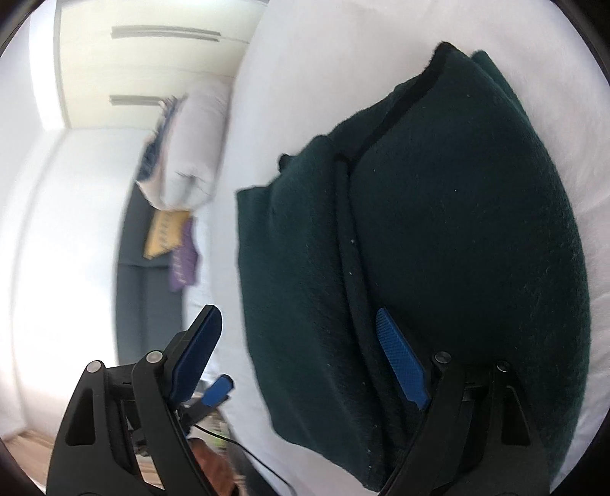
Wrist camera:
[request] For the spot at (121, 315) and the spot at (187, 266), which is farther from the camera?
[reply] the spot at (121, 315)
[request] The spot at (103, 334) — depth, in centimeters? No need to be exact. Write numbers in words.
[reply] one hundred twenty-one centimetres
[request] How far into the scene is the spot at (105, 287), counting from the camera, in centimeters? No need to be exact. Write numbers in words.
[reply] one hundred thirty-three centimetres
